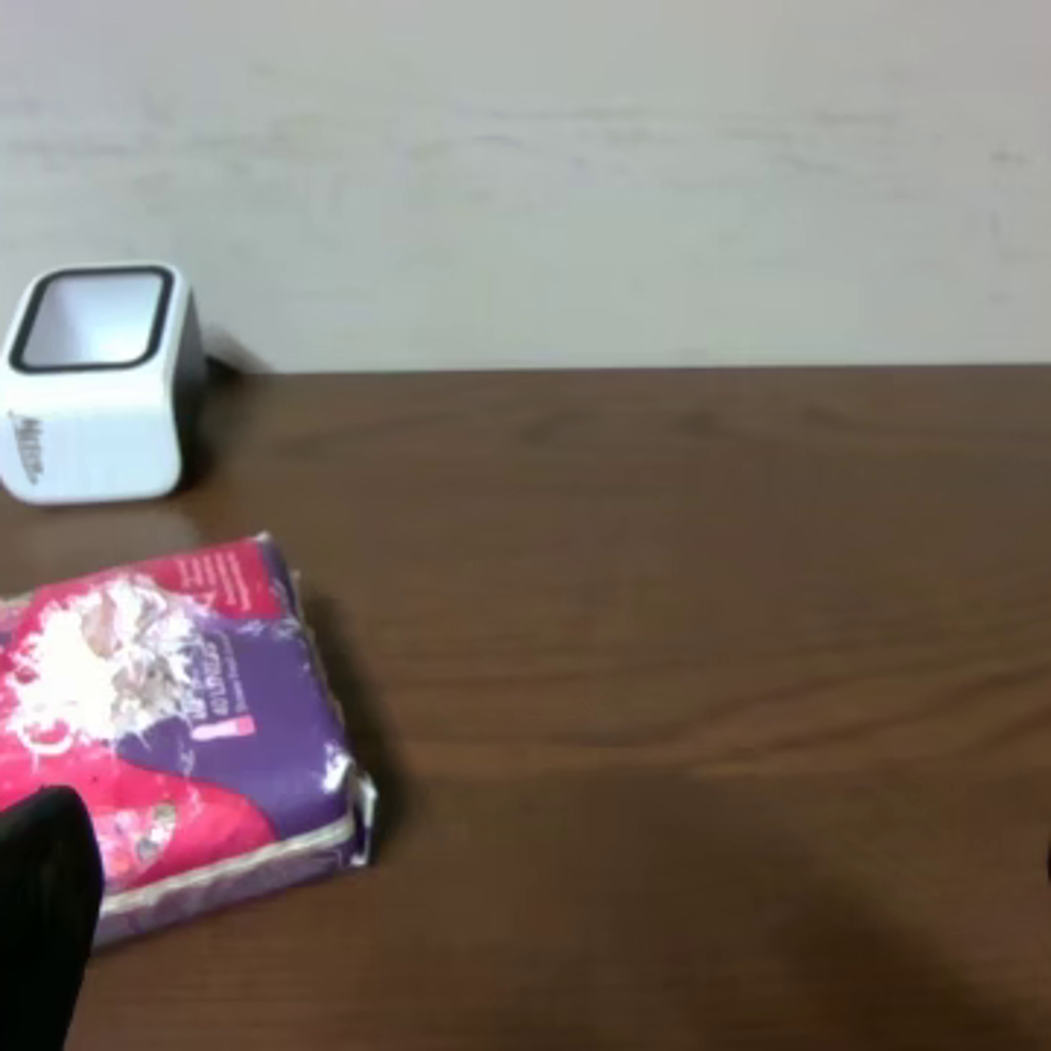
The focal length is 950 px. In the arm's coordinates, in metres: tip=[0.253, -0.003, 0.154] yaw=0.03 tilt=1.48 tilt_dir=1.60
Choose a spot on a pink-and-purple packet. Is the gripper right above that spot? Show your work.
Pink-and-purple packet: at (121, 684)
Where the gripper would land: below the picture
Gap right in the picture ≈ -0.127 m
Gap up in the picture ≈ 0.144 m
Picture right, in the arm's axes = (cos(yaw), sin(yaw)) = (cos(0.03), sin(0.03)) = (1.000, 0.030)
Picture up, in the arm's axes = (-sin(yaw), cos(yaw)) = (-0.030, 1.000)
Move = gap right · picture right + gap up · picture up = -0.127 · (1.000, 0.030) + 0.144 · (-0.030, 1.000) = (-0.131, 0.140) m
Goal = tip + move = (0.253, -0.003) + (-0.131, 0.140) = (0.122, 0.137) m
Length of the move = √((-0.131)² + 0.140²) = 0.192 m
Lined up (within 0.02 m)? 0.192 ≥ 0.02, so no
